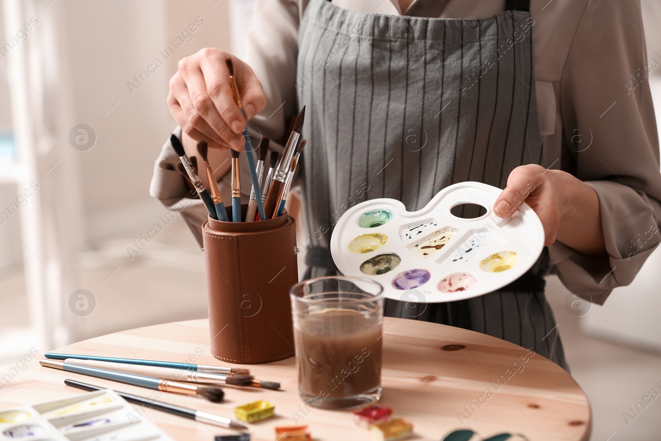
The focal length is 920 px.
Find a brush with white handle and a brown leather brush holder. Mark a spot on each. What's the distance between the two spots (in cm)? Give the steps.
Brush with white handle: at (167, 373), depth ~ 84.3 cm
Brown leather brush holder: at (250, 287), depth ~ 85.5 cm
Gap in the image plane ~ 10.8 cm
Depth gap = 85.5 - 84.3 = 1.2 cm
Total distance = sqrt(gap in the image plane**2 + depth gap**2) = sqrt(10.8**2 + 1.2**2) = 10.9 cm
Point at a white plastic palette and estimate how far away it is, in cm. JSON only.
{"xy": [438, 245], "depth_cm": 89.4}
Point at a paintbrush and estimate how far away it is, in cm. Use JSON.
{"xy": [153, 362], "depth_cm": 85.6}
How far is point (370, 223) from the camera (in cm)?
93.1
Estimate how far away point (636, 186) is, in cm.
102.6
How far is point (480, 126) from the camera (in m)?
1.01
